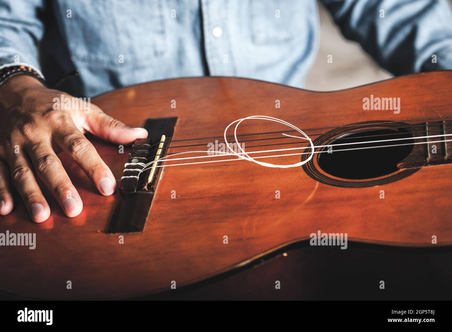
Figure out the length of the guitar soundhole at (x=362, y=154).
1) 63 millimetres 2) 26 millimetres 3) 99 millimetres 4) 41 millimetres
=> 3) 99 millimetres
